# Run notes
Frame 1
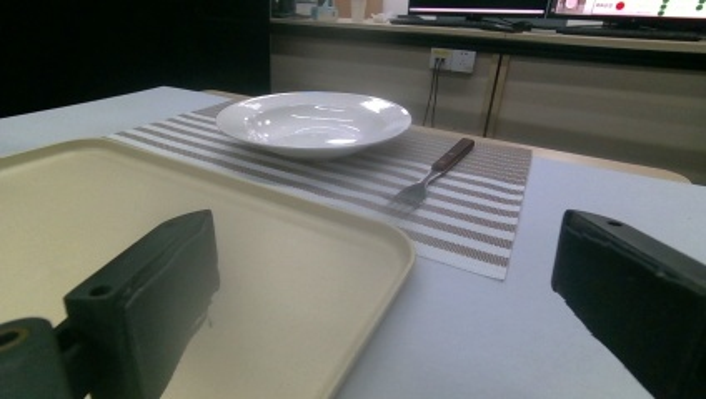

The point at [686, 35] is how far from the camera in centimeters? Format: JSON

{"estimate_cm": 120.2}

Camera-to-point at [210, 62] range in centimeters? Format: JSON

{"estimate_cm": 113.4}

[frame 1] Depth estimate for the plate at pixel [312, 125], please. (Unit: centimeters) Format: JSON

{"estimate_cm": 45.6}

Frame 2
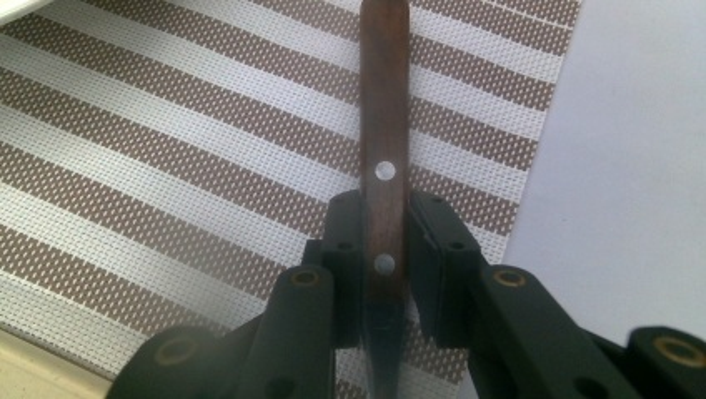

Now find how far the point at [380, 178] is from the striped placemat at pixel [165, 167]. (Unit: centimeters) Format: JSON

{"estimate_cm": 7.1}

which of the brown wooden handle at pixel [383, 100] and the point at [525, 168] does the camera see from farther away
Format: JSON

{"estimate": "point at [525, 168]"}

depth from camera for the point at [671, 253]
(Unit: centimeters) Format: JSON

{"estimate_cm": 11.0}

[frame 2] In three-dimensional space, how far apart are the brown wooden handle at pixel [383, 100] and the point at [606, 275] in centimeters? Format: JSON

{"estimate_cm": 8.6}

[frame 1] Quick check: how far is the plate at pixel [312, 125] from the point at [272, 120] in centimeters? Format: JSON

{"estimate_cm": 4.9}

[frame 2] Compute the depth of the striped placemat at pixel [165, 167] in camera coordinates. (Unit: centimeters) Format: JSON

{"estimate_cm": 11.4}

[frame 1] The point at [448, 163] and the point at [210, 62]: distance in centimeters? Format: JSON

{"estimate_cm": 102.3}

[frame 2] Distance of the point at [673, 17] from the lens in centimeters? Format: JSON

{"estimate_cm": 12.7}

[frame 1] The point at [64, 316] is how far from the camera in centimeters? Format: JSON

{"estimate_cm": 18.5}

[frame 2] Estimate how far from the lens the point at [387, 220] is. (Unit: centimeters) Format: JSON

{"estimate_cm": 8.7}

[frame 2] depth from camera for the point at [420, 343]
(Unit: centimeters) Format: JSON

{"estimate_cm": 10.2}

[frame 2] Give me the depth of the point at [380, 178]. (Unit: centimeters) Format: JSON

{"estimate_cm": 8.8}

